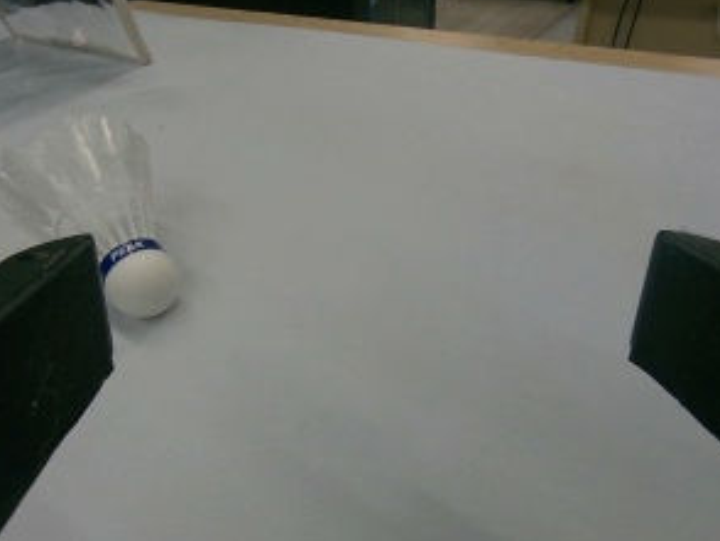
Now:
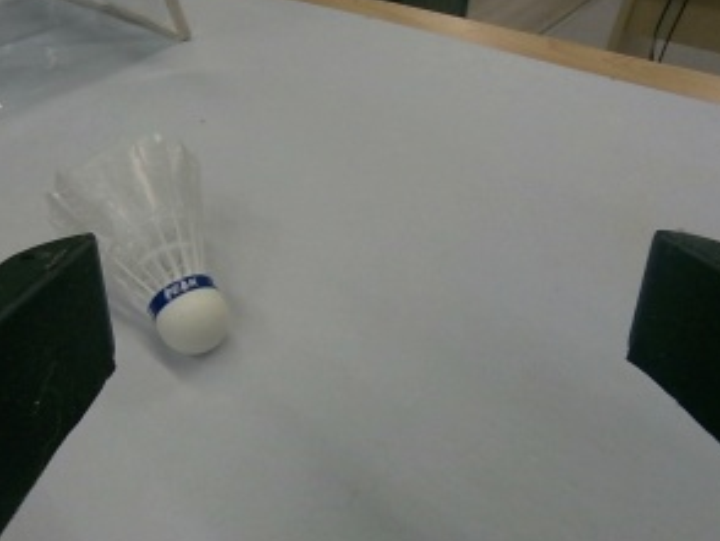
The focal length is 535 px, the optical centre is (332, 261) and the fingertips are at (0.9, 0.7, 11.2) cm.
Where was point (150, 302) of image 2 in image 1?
[98, 267]
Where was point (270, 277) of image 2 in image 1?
[223, 249]
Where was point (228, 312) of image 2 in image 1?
[179, 277]
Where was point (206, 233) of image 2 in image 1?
[159, 213]
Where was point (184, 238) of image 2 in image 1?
[131, 207]
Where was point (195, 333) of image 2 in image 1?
[143, 295]
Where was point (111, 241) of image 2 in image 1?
[59, 212]
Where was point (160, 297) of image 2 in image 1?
[107, 260]
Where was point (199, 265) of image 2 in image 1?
[147, 232]
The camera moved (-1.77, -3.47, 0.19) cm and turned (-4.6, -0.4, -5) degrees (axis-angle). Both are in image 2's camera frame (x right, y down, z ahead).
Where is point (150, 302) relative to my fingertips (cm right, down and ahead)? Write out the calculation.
Same point in image 1: (98, 267)
Lens distortion: small
Without the rotation = (98, 267) rotated by (4.6, 0.4, 5) degrees = (104, 204)
Disparity in y = 204 - 302 = -98 px
Pixels from centre = 204 - 261 = -57 px
Depth = (focal length * move down - pixels from centre * move ahead) / disparity = (535 * (-3.47) - (-57) * 0.19) / (-98) = (-1856.45 - (-10.83)) / (-98) = -1845.62 / (-98) = 18.8 cm
Right of the camera = (x - centre x) * depth / focal length = (150 - 332) * 18.8 / 535 = -6.4 cm
Down from the camera = (y - centre y) * depth / focal length = (302 - 261) * 18.8 / 535 = 1.4 cm
Offset = (right, down, depth) - fingertips = (-6.4, 1.4, 18.8) - (0.9, 0.7, 11.2) = (-7.3, 0.7, 7.6) cm
Between the fingers? no
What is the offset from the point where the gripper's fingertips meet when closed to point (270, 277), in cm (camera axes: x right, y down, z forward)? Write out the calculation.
Same point in image 1: (223, 249)
Lens distortion: small
Without the rotation = (223, 249) rotated by (4.6, 0.4, 5) degrees = (230, 197)
Disparity in y = 197 - 277 = -80 px
Pixels from centre = 197 - 261 = -64 px
Depth = (focal length * move down - pixels from centre * move ahead) / disparity = (535 * (-3.47) - (-64) * 0.19) / (-80) = (-1856.45 - (-12.16)) / (-80) = -1844.29 / (-80) = 23.1 cm
Right of the camera = (x - centre x) * depth / focal length = (270 - 332) * 23.1 / 535 = -2.7 cm
Down from the camera = (y - centre y) * depth / focal length = (277 - 261) * 23.1 / 535 = 0.7 cm
Offset = (right, down, depth) - fingertips = (-2.7, 0.7, 23.1) - (0.9, 0.7, 11.2) = (-3.6, 0.0, 11.9) cm
Between the fingers? no
